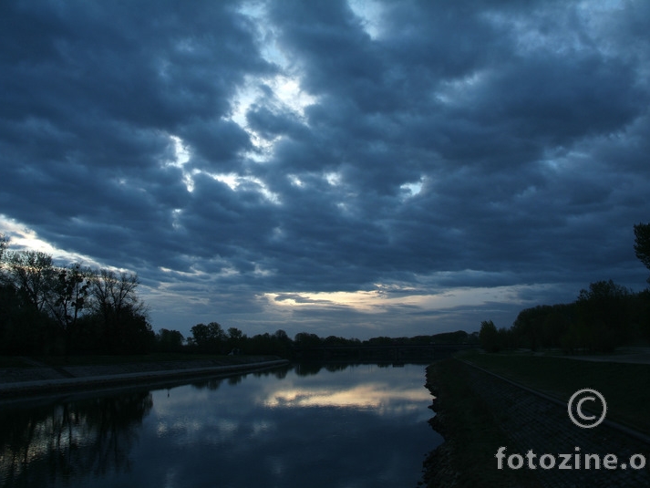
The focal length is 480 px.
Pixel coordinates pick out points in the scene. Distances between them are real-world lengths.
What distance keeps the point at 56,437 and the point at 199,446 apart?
361 inches

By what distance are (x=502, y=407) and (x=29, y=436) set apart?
28.2 meters

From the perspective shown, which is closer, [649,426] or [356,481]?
[649,426]

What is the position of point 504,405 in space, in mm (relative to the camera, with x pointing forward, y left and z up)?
(28941, -10785, -9694)

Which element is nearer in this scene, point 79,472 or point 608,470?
point 608,470

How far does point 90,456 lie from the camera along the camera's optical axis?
24.5 metres

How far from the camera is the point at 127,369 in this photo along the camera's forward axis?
76.2 metres

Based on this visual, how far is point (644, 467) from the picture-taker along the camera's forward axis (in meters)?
12.3

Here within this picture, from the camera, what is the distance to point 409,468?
22.6m

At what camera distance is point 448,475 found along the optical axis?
60.3ft

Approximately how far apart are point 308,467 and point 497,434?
919cm

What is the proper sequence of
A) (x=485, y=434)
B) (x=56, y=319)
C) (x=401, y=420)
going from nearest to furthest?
(x=485, y=434)
(x=401, y=420)
(x=56, y=319)

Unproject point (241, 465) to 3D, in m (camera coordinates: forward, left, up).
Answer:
(22.81, 3.97, -10.48)

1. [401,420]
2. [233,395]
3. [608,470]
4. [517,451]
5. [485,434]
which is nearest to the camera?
[608,470]

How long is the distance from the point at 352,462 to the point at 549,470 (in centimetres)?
1034

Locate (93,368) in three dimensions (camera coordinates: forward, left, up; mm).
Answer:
(67904, 32593, -17465)

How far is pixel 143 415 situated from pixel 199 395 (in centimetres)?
1678

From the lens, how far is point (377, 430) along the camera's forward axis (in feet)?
106

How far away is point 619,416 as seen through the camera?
17.3 m

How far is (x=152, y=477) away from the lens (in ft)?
67.9

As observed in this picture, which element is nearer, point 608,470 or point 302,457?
point 608,470

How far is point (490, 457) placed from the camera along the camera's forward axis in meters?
18.8

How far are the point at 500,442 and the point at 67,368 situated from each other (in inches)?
2322
